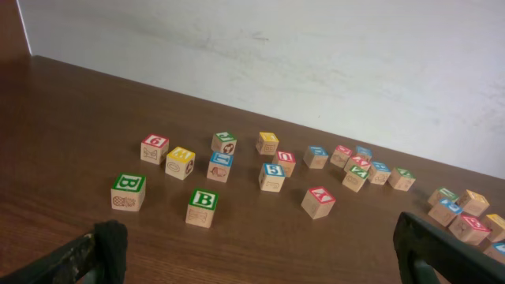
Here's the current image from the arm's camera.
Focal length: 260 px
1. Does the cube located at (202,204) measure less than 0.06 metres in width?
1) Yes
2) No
1) Yes
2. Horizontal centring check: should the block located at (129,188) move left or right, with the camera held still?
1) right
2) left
1) right
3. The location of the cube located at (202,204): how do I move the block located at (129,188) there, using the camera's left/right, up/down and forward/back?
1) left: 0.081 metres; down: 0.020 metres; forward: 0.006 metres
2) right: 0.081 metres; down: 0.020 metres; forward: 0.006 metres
2) right: 0.081 metres; down: 0.020 metres; forward: 0.006 metres
